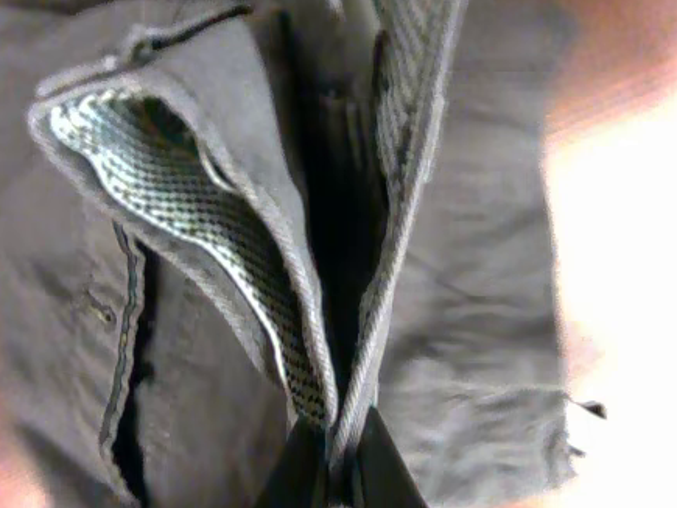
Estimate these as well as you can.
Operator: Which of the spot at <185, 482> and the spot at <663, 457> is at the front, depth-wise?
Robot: the spot at <185, 482>
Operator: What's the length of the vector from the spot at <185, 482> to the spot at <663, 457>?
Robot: 306 millimeters
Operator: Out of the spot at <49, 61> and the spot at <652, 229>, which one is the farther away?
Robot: the spot at <652, 229>
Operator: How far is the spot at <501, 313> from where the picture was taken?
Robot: 294 millimeters
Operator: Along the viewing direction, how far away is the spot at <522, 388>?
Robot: 305 millimeters
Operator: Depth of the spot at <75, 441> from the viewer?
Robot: 279 millimeters
